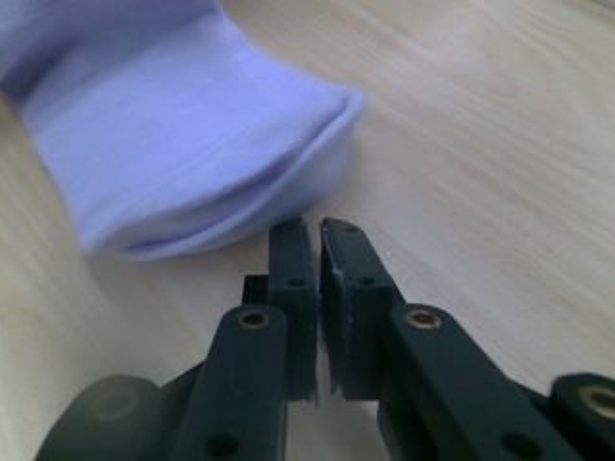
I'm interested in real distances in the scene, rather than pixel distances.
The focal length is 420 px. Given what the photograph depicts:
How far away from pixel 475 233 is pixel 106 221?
0.098m

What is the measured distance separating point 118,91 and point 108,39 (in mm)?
26

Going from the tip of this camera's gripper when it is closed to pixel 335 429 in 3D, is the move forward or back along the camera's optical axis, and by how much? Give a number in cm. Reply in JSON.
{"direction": "back", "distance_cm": 1.7}

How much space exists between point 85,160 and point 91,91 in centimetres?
3.8

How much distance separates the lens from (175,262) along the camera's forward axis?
0.360ft

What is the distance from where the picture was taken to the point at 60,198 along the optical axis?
121 mm

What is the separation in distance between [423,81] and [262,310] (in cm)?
11.0

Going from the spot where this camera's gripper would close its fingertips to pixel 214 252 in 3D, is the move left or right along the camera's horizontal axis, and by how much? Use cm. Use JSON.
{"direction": "left", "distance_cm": 2.4}

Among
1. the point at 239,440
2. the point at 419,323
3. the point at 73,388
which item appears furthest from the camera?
the point at 73,388

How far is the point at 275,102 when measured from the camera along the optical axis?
0.395 feet

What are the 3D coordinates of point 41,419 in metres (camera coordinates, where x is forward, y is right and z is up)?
(0.096, -0.065, -0.046)

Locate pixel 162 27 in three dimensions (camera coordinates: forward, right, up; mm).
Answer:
(155, -56, 78)

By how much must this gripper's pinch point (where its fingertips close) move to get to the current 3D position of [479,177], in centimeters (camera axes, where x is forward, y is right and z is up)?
(1.6, 5.1, 2.4)

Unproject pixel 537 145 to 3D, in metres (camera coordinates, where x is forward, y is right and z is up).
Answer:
(0.133, 0.070, 0.026)

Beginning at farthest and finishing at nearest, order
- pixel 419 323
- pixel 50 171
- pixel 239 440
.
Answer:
1. pixel 50 171
2. pixel 419 323
3. pixel 239 440

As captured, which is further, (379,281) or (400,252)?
(400,252)

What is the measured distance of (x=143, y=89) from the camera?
139 mm

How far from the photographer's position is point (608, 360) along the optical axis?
0.344 ft

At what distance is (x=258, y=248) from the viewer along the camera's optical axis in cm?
10.4

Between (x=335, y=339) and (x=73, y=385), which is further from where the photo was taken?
(x=73, y=385)

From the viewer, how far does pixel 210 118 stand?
0.123 m

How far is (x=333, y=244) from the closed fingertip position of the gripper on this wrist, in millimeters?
25

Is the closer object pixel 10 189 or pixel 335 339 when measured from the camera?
pixel 335 339

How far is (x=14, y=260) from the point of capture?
11.5 centimetres

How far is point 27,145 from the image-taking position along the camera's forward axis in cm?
13.3

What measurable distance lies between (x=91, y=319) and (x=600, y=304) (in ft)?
0.434

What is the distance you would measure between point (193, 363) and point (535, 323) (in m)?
0.086
